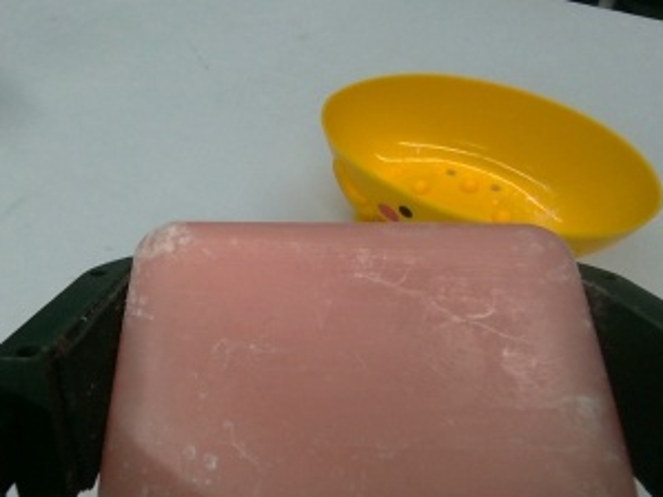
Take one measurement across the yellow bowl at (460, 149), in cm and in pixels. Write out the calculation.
True span ≈ 12.1 cm
Edge pixels: (327, 134), (662, 189)
Span in pixels = √((662 − 327)² + (189 − 134)²) = 339 px
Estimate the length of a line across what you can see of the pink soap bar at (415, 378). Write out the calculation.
True span ≈ 7.0 cm
Edge pixels: (116, 378), (606, 378)
Span in pixels = 606 − 116 = 490 px
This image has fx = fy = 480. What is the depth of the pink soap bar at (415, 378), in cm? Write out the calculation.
Depth = focal length × true span ÷ span in pixels = 480 × 7.0 ÷ 490 = 6.9 cm
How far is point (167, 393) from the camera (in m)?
0.066
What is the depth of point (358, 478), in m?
0.061
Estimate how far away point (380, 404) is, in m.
0.065
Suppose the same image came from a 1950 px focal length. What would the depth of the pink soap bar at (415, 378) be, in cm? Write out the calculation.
Depth = focal length × true span ÷ span in pixels = 1950 × 7.0 ÷ 490 = 27.9 cm
